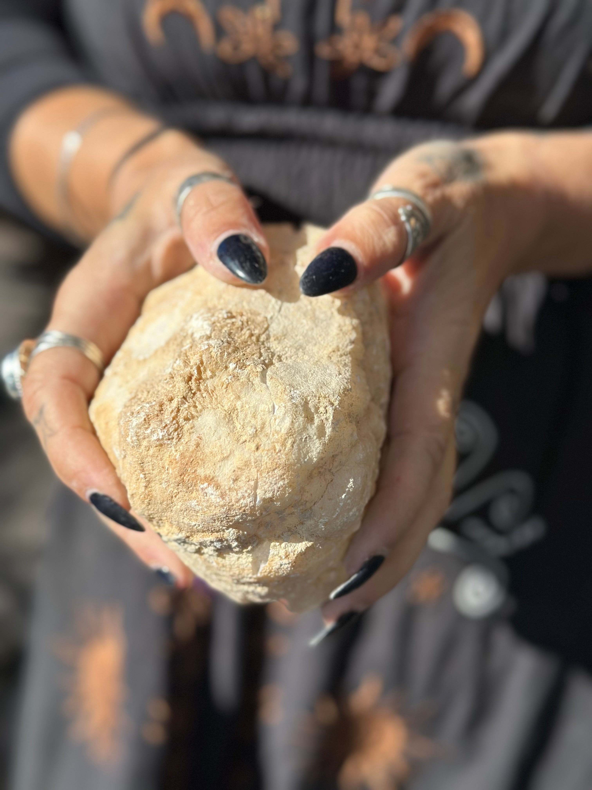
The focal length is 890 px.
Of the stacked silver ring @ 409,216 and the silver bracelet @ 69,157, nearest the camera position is the stacked silver ring.
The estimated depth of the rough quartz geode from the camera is 256 mm.
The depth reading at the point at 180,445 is 254 mm.
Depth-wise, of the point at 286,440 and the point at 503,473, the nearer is the point at 286,440.
